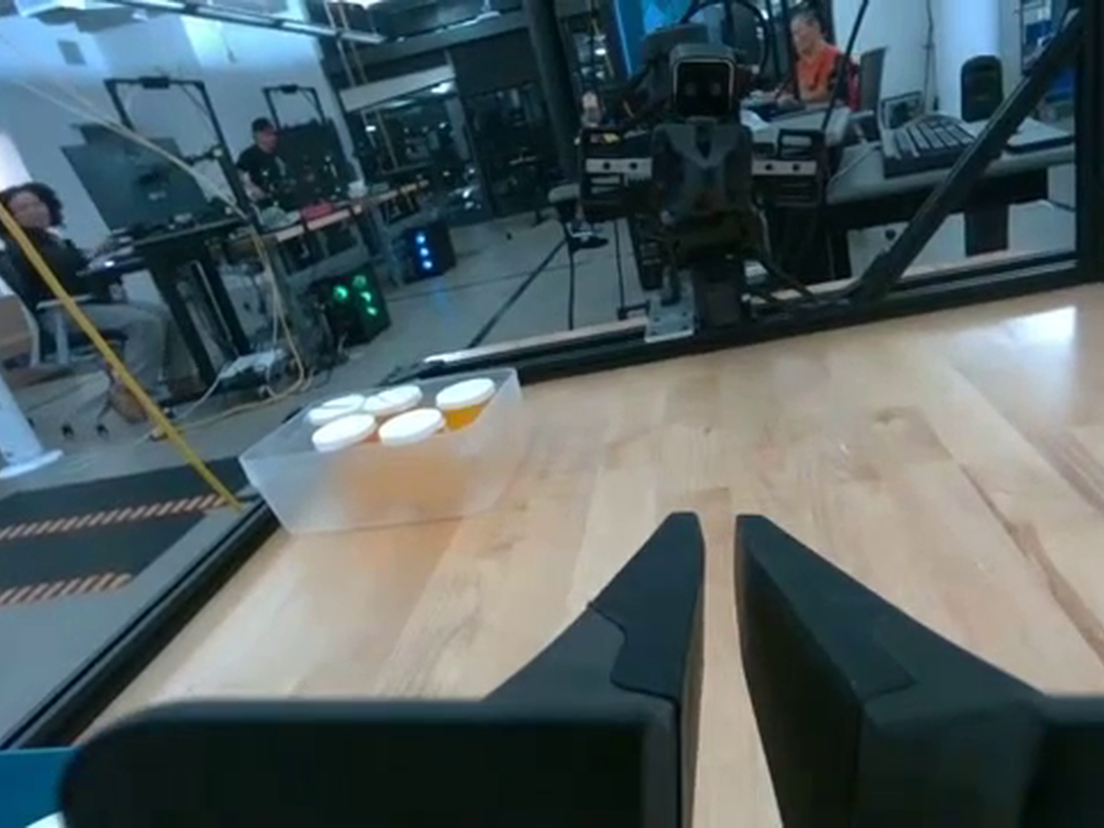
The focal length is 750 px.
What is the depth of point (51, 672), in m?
2.010
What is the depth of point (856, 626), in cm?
7.1
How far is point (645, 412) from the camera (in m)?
0.633
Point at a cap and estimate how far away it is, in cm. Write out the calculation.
Position in the image: (419, 424)
Edges: (379, 438), (443, 416)
Apparent span = √((443 - 379)² + (438 - 416)²) = 68 px
True span ≈ 4.4 cm
Depth = focal length × true span / apparent span = 750 × 4.4 / 68 = 48.5 cm
